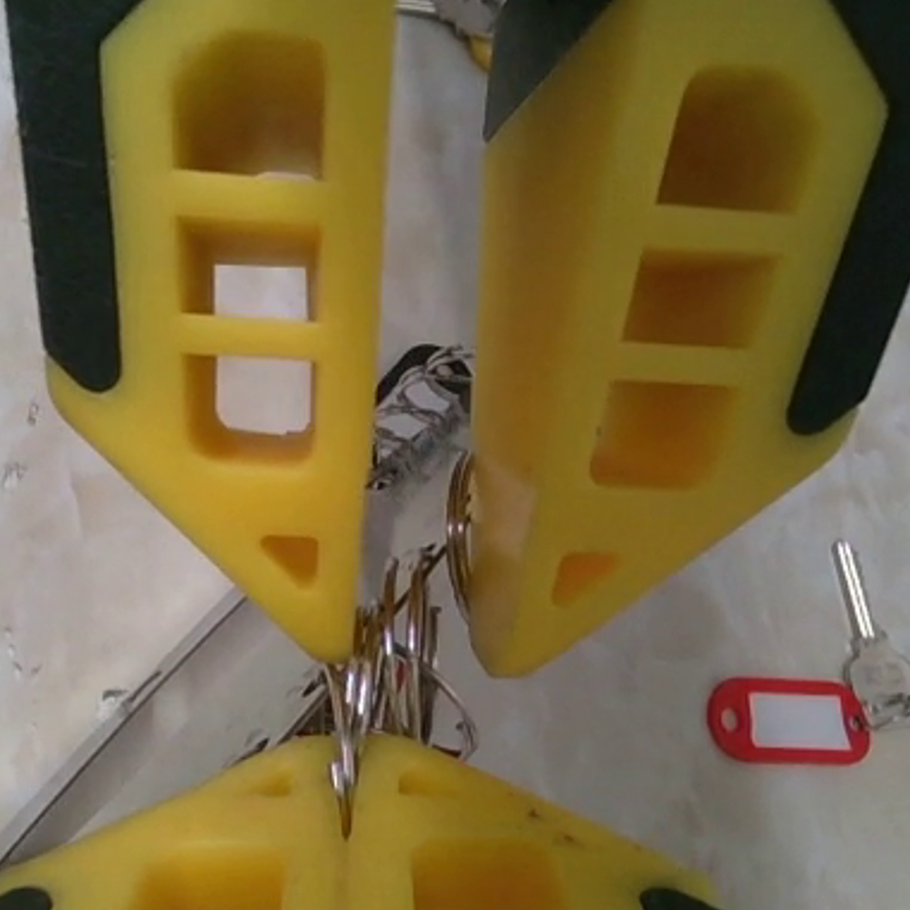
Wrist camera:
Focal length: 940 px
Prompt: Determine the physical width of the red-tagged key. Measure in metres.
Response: 0.022 m

